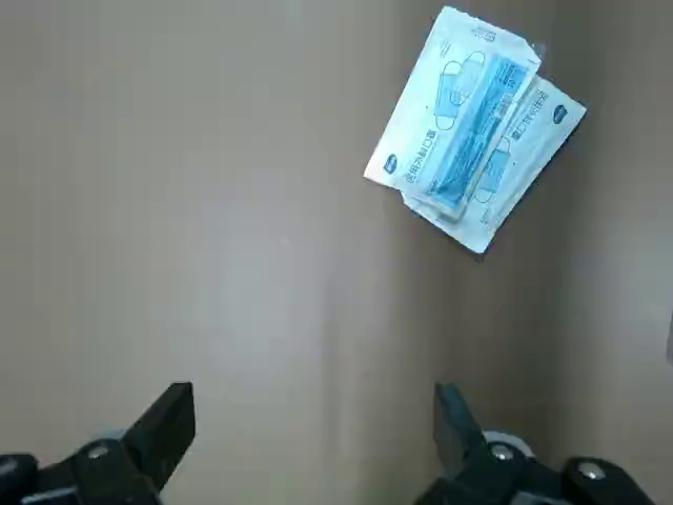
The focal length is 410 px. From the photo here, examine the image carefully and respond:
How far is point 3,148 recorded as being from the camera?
57.9 cm

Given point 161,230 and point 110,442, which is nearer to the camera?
point 110,442

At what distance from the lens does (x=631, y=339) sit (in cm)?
61.8

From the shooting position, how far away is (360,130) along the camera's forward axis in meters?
0.57

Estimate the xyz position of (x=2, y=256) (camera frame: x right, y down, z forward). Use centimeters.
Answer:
(-50.2, -0.3, 60.5)

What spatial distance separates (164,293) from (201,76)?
0.32 meters

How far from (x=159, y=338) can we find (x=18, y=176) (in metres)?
0.31

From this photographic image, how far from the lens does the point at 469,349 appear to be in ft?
2.04

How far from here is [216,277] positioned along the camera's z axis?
607mm

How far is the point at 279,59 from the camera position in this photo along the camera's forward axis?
1.825 feet

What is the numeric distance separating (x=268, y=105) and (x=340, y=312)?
1.033ft

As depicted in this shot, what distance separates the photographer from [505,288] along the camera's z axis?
1.990 feet

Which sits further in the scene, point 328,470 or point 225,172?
point 328,470

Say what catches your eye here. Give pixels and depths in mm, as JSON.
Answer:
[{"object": "blue-and-white mask packet", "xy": [473, 169], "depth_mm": 554}]

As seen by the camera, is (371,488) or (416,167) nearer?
(416,167)

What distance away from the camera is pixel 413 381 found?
0.63 m

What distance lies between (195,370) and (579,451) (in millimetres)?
627

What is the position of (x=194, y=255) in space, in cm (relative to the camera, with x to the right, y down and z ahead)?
(-21.3, -0.5, 60.2)
